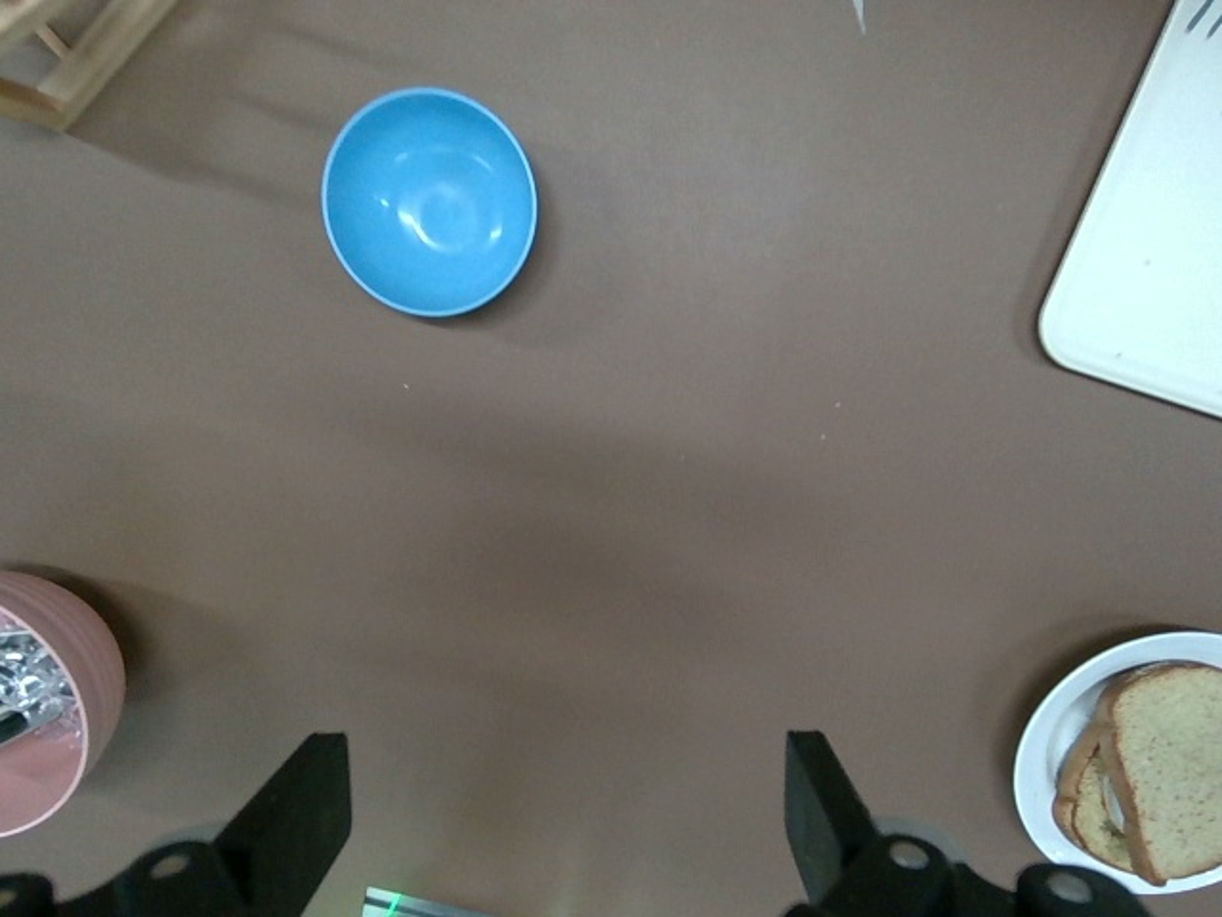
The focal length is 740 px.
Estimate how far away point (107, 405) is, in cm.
54.1
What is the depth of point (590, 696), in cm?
58.1
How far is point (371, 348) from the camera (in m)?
0.524
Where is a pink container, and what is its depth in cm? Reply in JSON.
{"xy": [44, 765], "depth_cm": 56.1}
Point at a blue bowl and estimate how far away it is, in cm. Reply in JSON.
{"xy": [430, 199], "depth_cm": 48.8}
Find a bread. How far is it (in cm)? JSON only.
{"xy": [1159, 717], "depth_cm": 52.4}
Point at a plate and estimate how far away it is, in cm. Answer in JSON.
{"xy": [1058, 721], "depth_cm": 55.8}
